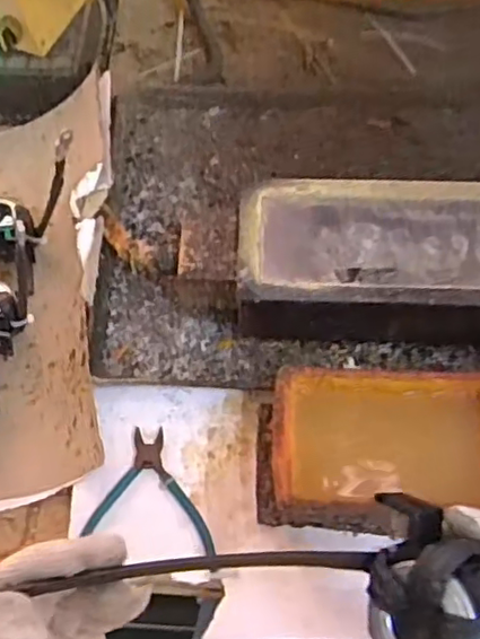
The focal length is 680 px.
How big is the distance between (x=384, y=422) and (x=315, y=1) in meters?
0.675

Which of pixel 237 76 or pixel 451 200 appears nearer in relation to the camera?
pixel 451 200

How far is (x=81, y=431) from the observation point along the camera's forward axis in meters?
0.638

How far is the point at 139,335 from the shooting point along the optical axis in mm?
714

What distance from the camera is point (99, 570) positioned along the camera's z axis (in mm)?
302

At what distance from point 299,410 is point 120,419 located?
0.179 metres

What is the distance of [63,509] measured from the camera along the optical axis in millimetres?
617

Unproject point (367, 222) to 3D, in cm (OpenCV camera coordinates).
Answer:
(12.0, -8.4, 68.6)

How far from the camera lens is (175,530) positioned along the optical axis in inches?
23.67

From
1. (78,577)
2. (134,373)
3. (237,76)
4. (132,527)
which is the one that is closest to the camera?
(78,577)

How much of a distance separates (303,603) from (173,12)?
79.3 cm

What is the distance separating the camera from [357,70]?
959mm

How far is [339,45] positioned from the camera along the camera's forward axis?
0.985 m

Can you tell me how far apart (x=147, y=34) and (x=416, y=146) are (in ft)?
1.277

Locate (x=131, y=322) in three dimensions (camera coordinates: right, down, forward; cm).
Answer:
(-11.5, 0.9, 72.3)

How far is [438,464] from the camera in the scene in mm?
591

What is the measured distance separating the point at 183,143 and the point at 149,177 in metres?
0.064

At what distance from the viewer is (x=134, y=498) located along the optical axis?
24.52 inches

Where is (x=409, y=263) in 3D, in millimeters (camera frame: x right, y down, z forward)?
(155, -45, 663)

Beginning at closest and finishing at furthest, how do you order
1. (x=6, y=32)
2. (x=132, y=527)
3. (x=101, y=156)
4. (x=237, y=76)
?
(x=132, y=527) → (x=101, y=156) → (x=6, y=32) → (x=237, y=76)

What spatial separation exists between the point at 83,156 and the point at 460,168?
0.427m

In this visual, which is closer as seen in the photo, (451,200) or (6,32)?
(451,200)

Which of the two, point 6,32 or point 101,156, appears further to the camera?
point 6,32
